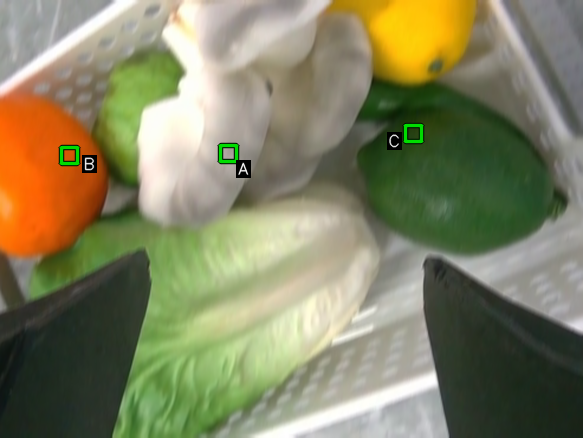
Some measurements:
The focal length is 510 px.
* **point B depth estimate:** 9.2 inches
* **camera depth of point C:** 9.0 inches
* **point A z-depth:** 7.9 inches
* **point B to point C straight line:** 6.1 inches
